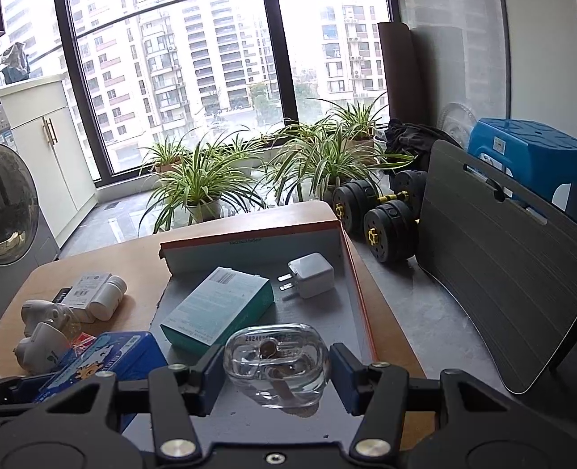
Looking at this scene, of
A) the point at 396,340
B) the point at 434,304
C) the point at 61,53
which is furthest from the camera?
the point at 61,53

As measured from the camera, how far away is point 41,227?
3.950 feet

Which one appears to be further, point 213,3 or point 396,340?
point 213,3

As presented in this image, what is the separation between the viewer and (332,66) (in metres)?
1.733

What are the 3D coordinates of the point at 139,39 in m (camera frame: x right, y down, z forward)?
(-0.821, -1.137, 1.522)

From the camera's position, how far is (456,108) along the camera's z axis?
4.302ft

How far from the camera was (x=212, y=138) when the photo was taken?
6.169ft

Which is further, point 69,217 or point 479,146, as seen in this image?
point 69,217

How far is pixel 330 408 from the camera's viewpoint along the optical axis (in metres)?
0.229

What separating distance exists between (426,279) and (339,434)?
0.776 meters

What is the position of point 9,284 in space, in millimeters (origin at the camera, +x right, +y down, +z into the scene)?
(-1064, 153, 935)

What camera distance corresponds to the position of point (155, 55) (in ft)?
5.205

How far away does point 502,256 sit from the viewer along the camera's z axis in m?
0.593

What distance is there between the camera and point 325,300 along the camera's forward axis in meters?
0.338

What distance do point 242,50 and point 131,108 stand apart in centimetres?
72.3

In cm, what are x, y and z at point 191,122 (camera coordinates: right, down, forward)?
(-55.4, -66.3, 181.4)

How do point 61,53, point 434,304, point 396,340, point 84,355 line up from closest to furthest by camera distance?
1. point 84,355
2. point 396,340
3. point 434,304
4. point 61,53

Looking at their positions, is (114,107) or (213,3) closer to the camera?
(213,3)

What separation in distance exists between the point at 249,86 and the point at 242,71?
95 millimetres

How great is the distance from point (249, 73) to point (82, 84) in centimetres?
100.5

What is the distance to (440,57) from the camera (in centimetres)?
131.7

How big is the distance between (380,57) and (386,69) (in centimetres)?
29.1

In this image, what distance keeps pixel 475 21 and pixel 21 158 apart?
6.499 feet
